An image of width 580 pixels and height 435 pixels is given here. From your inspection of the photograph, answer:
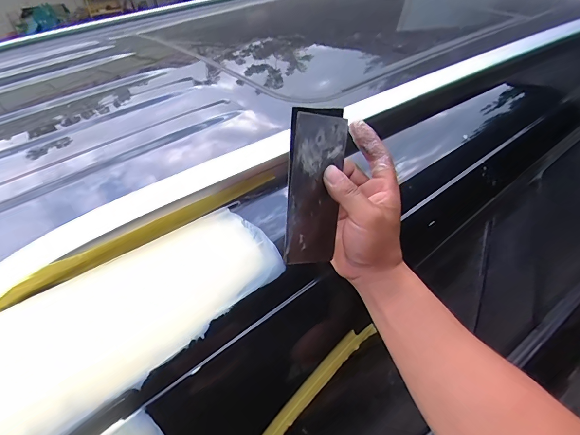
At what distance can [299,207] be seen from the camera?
0.31 m

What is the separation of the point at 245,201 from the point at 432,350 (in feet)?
0.77

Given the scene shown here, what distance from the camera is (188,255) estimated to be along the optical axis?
1.228 ft

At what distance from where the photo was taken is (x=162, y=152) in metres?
0.65

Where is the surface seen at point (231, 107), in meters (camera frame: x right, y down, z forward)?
(-0.099, -0.186, 0.619)

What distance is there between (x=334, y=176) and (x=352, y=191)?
0.072ft

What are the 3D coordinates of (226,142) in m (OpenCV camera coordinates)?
(-0.110, -0.130, 0.636)

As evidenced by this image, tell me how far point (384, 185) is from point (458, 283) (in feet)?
0.94

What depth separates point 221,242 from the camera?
377mm

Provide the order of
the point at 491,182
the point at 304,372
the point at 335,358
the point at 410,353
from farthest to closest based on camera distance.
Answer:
the point at 304,372 → the point at 491,182 → the point at 335,358 → the point at 410,353

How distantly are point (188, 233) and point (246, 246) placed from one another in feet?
0.22

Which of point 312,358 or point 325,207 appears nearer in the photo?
point 325,207

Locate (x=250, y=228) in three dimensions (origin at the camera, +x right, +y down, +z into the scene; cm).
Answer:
(-4.1, 1.2, 37.8)

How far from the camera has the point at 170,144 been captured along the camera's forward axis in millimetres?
637

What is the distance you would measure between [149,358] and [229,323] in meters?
0.25

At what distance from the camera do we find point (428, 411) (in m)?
0.32

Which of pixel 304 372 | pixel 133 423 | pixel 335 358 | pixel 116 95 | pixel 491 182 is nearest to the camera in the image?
pixel 133 423

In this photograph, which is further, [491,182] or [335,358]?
[491,182]

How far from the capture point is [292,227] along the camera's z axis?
0.31 meters

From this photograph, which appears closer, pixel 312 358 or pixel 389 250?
pixel 389 250

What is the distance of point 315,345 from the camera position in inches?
22.69

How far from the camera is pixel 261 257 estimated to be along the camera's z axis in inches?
14.14

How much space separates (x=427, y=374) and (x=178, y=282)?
0.24m
